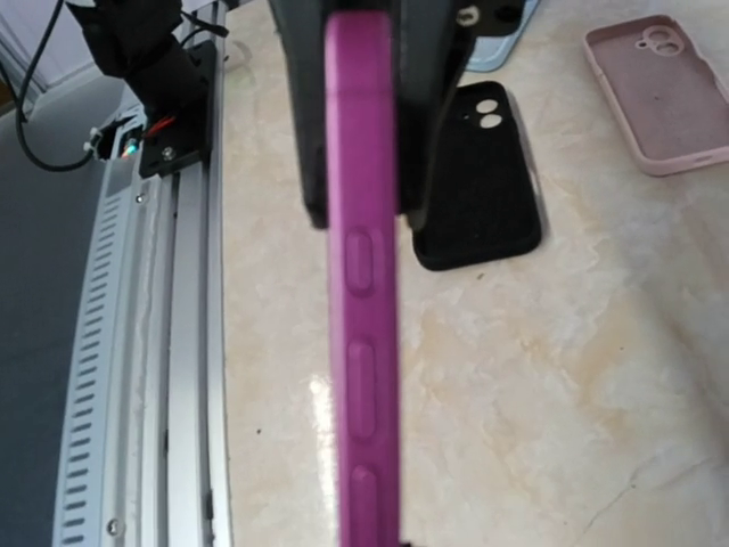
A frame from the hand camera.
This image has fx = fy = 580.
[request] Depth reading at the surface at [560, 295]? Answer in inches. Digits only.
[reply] 12.0
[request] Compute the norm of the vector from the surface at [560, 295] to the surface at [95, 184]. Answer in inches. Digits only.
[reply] 17.1
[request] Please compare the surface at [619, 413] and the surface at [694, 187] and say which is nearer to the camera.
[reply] surface at [619, 413]
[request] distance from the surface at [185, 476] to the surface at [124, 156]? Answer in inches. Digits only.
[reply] 13.4
